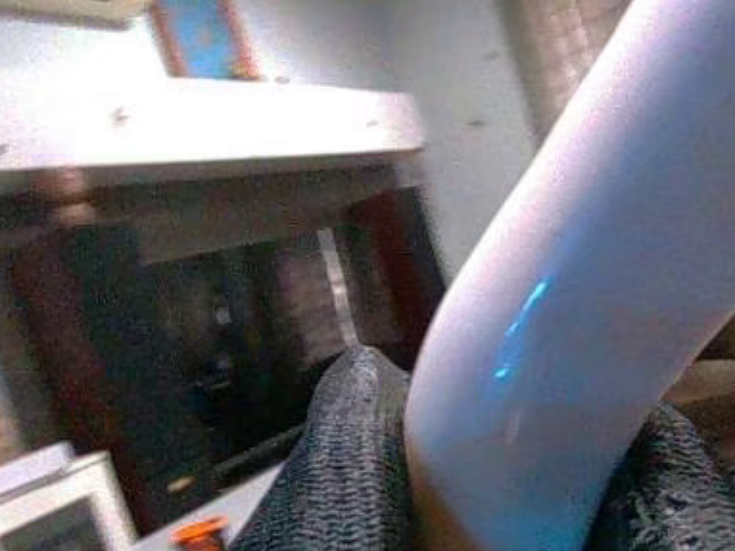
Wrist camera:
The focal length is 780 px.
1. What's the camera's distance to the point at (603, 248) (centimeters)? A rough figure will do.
~6 centimeters
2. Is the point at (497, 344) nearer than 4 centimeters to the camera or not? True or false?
false
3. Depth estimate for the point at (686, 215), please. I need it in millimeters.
~63 millimeters
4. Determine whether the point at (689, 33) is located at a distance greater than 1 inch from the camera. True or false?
true
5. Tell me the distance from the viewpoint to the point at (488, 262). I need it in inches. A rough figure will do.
~3 inches
